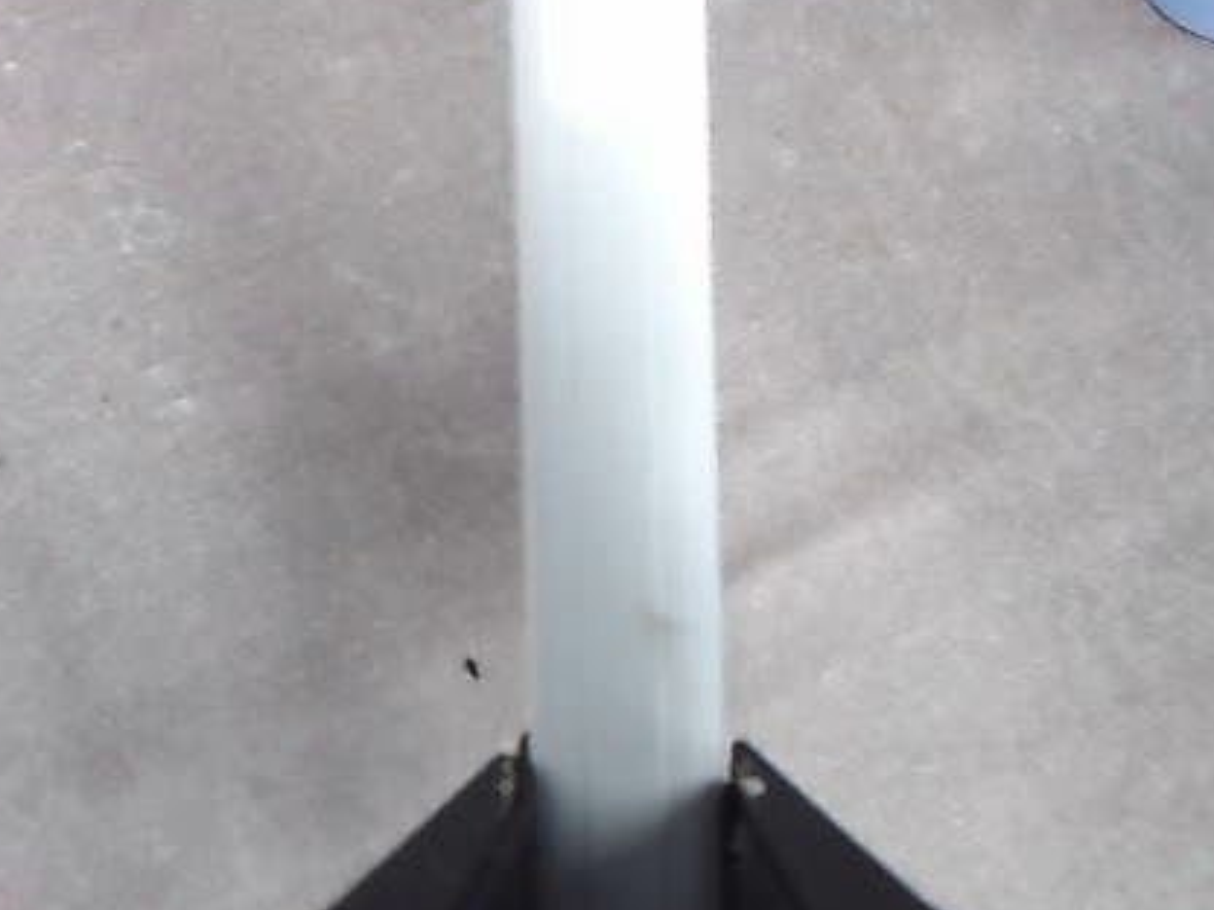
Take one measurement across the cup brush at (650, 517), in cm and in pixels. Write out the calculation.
Physical size ~ 1.7 cm
Edge pixels: (524, 521), (720, 516)
Size in the image = sqrt((720 - 524)**2 + (521 - 516)**2) = 196 px
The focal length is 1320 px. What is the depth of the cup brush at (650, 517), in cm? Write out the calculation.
Depth = focal length * physical size / size in the image = 1320 * 1.7 / 196 = 11.4 cm
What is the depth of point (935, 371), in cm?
33.8
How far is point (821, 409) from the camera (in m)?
0.334
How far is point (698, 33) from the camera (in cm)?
11.9
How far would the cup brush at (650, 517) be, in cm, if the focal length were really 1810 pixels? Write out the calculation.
Depth = focal length * physical size / size in the image = 1810 * 1.7 / 196 = 15.7 cm
